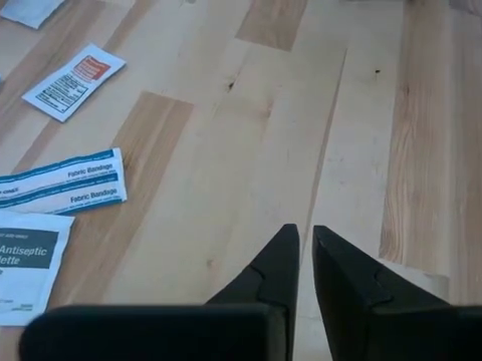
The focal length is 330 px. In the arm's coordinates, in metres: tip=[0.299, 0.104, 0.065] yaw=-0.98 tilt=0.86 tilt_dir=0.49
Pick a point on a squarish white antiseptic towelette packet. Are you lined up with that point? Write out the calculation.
Squarish white antiseptic towelette packet: at (7, 260)
Spot straight below the gripper: (277, 283)
Error right in the picture ≈ -0.139 m
Error up in the picture ≈ 0.008 m
Picture right, in the arm's axes = (cos(yaw), sin(yaw)) = (cos(-0.98), sin(-0.98)) = (0.557, -0.830)
Picture up, in the arm's axes = (-sin(yaw), cos(yaw)) = (0.830, 0.557)
Move = error right × picture right + error up × picture up = -0.139 × (0.557, -0.830) + 0.008 × (0.830, 0.557) = (-0.071, 0.120) m
Goal = tip + move = (0.299, 0.104) + (-0.071, 0.120) = (0.228, 0.224) m
Distance to move = √((-0.071)² + 0.120²) = 0.139 m
Lined up (within 0.02 m)? 0.139 ≥ 0.02, so no
